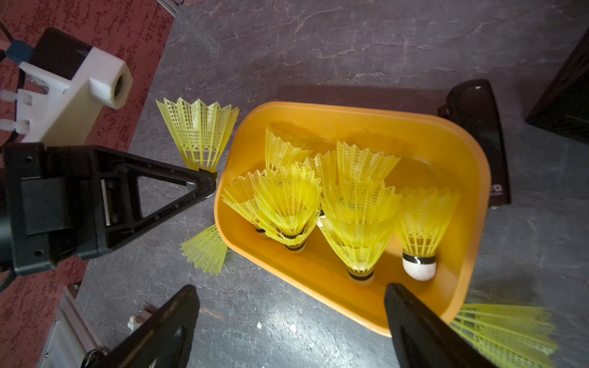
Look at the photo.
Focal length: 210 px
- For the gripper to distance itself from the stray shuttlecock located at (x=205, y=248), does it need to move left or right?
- right
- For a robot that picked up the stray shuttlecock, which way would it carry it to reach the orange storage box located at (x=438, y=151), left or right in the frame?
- right
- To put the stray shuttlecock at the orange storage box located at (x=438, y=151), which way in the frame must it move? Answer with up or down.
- up
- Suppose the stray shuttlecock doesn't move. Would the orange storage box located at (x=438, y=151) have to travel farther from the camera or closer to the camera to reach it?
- farther
